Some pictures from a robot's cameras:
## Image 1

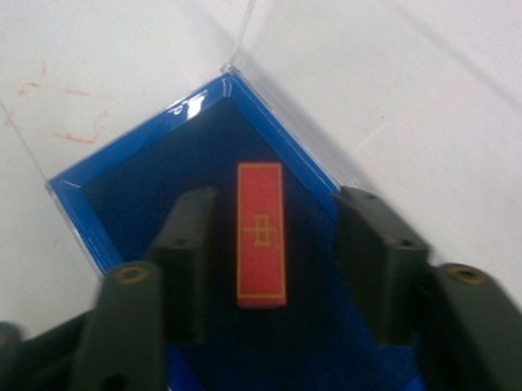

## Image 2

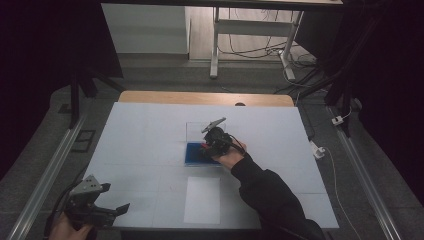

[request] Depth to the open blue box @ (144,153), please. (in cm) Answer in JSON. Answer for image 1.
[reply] {"estimate_cm": 13.2}
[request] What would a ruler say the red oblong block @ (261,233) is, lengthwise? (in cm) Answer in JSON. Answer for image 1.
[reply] {"estimate_cm": 4.0}
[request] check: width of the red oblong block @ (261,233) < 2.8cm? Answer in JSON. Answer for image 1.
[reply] {"estimate": true}
